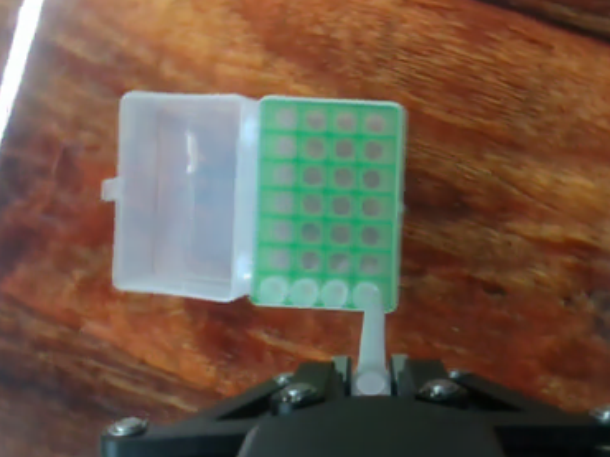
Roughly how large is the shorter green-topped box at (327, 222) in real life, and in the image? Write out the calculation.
Actual span ≈ 12.2 cm
Opposite edges: (323, 307), (333, 99)
Span in pixels = sqrt((333 - 323)^2 + (307 - 99)^2) = 208 px
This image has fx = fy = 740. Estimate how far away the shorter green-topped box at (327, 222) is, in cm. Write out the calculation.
Distance = focal length * actual span / span in pixels = 740 * 12.2 / 208 = 43.4 cm
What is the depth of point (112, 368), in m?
0.576
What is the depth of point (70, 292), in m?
0.574
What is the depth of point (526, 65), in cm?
58.0
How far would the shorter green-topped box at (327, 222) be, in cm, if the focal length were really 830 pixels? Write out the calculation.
Distance = focal length * actual span / span in pixels = 830 * 12.2 / 208 = 48.7 cm
